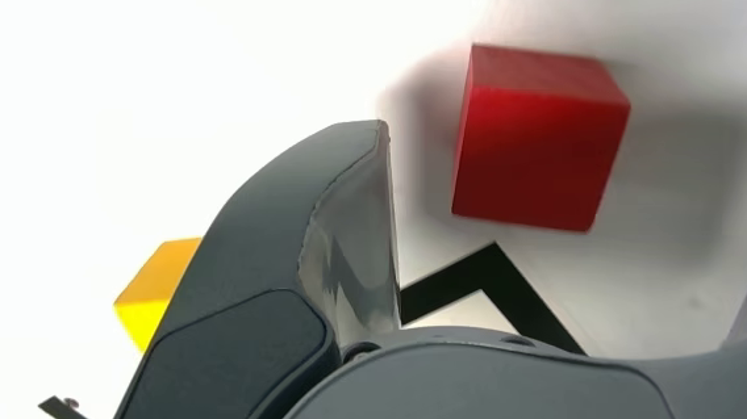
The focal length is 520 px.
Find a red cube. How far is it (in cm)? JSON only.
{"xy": [545, 116], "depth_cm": 13.0}
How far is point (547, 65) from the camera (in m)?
0.150
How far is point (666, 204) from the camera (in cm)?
18.1
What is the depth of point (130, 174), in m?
0.207
